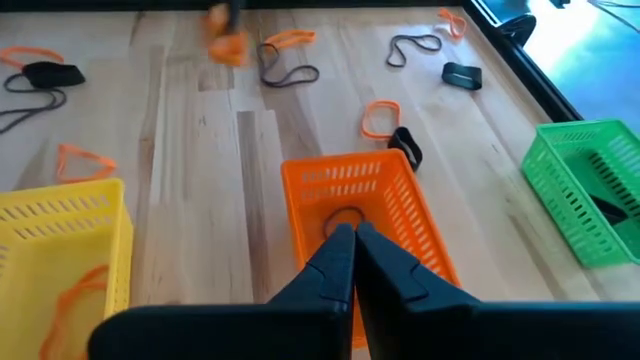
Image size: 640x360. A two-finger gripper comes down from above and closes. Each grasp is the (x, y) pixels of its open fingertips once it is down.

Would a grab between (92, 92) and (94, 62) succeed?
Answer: No

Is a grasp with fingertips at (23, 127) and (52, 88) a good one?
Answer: No

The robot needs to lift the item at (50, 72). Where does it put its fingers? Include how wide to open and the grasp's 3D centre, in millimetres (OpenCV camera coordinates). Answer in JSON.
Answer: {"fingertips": [[11, 81], [100, 73]], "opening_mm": 88, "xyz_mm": [-310, -119, 371]}

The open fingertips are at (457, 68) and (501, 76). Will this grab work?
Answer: No

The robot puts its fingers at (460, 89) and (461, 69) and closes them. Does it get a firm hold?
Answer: Yes

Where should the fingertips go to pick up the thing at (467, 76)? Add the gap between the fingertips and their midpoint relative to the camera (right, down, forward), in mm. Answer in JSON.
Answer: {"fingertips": [[430, 68], [492, 88]], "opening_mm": 89, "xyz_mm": [188, -143, 453]}

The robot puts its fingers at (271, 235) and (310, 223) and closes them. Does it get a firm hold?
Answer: Yes

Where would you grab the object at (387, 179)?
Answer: [[377, 213], [431, 205]]

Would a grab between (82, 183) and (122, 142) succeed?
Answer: Yes

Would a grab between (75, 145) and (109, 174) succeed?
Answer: No

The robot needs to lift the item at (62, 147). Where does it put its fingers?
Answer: [[76, 167], [96, 146]]

